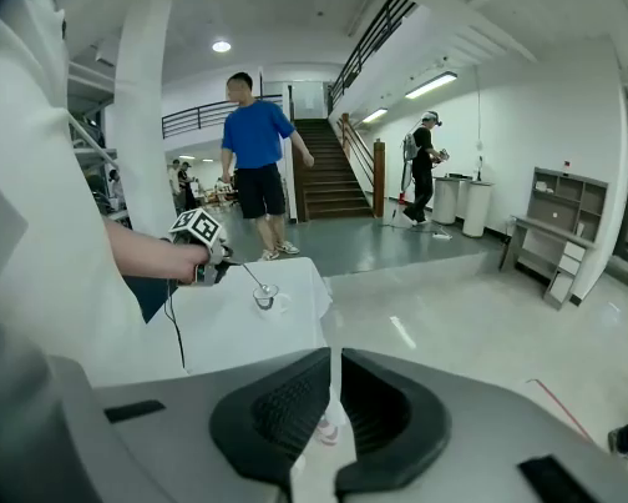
depth margin pixel (390, 255) over the spoon @ (254, 278):
3.3 feet
pixel (486, 361) range from camera:
2.7 feet
pixel (349, 171) camera range:
13.5 feet
pixel (197, 365) vs pixel (396, 144) nearer camera:
pixel (197, 365)
measured depth of pixel (497, 141):
5.5 feet
distance camera to pixel (440, 291):
5.2 feet
